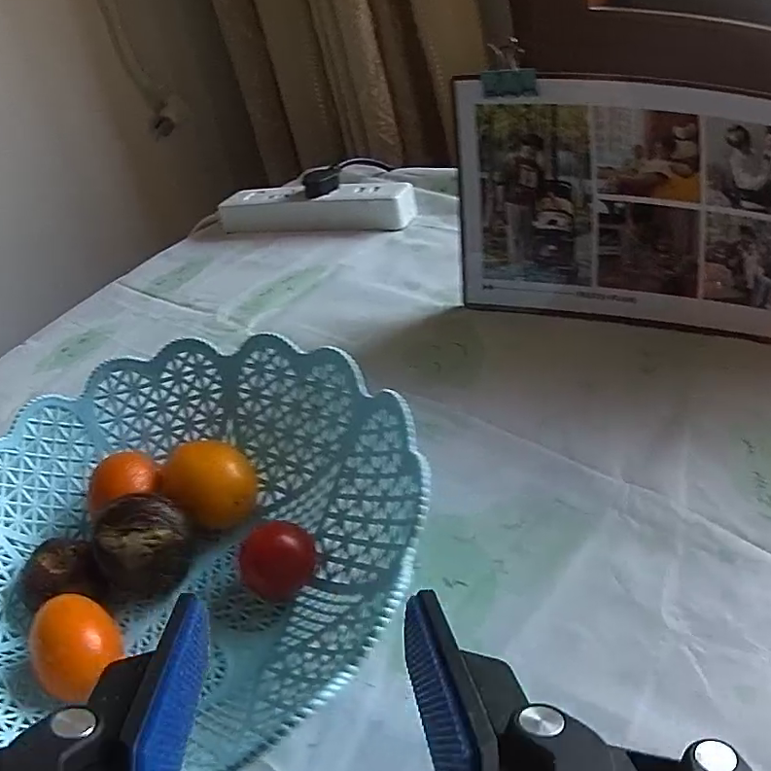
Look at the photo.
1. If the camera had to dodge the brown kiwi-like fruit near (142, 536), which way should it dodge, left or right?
Right
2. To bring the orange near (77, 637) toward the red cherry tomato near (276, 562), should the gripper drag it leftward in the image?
No
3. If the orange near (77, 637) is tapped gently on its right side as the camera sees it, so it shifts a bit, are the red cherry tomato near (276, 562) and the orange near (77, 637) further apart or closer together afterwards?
Further apart
